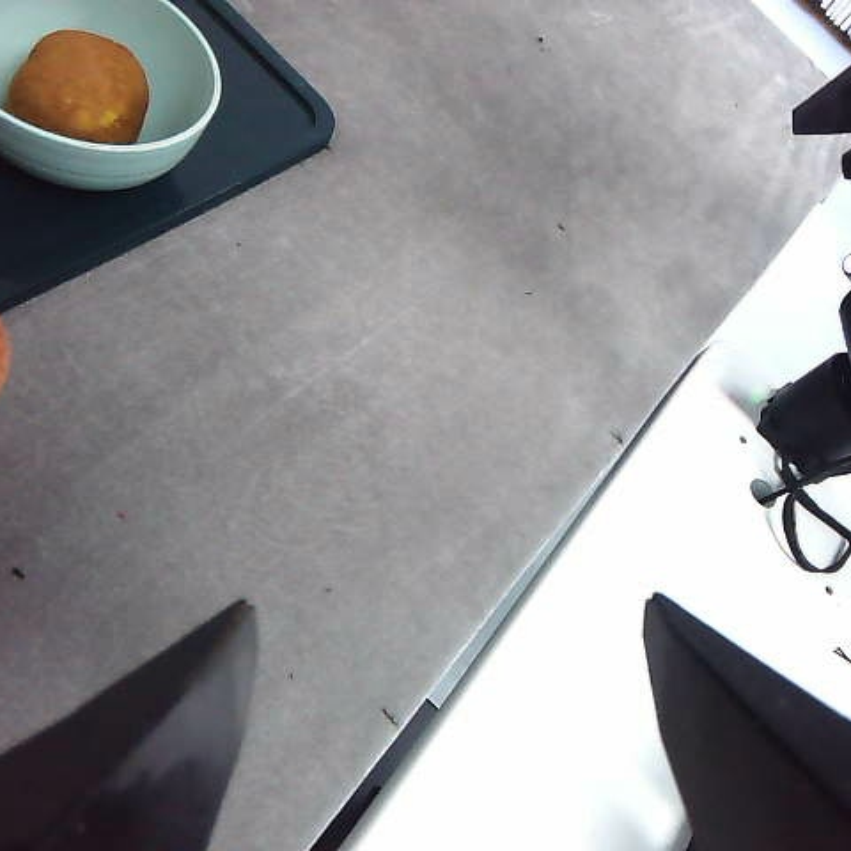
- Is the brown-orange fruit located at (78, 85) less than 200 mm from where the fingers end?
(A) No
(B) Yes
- (A) No
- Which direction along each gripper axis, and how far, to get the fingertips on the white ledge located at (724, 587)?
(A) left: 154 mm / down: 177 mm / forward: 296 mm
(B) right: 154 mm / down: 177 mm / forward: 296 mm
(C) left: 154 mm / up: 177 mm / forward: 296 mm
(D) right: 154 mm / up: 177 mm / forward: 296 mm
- (B) right: 154 mm / down: 177 mm / forward: 296 mm
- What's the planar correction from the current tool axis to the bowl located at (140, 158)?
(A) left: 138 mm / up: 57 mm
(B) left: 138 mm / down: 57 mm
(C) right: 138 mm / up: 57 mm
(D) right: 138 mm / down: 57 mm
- (A) left: 138 mm / up: 57 mm
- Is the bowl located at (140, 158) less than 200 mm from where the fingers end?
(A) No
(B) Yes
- (A) No
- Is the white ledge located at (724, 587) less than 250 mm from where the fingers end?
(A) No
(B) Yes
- (A) No
